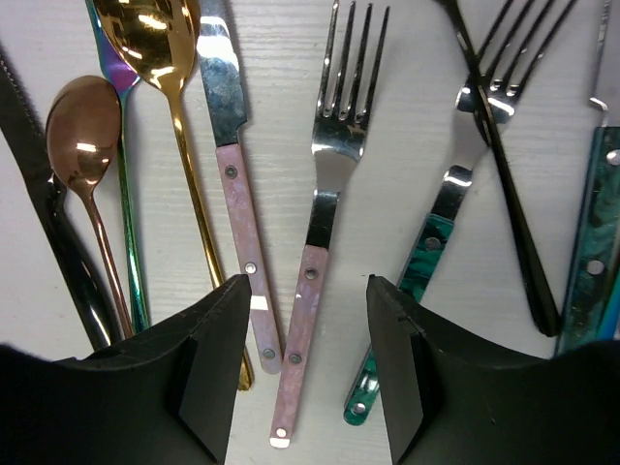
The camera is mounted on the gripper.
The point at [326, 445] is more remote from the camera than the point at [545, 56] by 0.056 m.
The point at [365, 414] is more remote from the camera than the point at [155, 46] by 0.035 m.
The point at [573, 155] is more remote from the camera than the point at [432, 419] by 0.090 m.
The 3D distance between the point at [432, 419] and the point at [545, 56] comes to 0.152 m.
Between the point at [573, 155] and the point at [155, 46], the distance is 0.180 m.
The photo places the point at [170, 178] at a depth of 0.185 m.
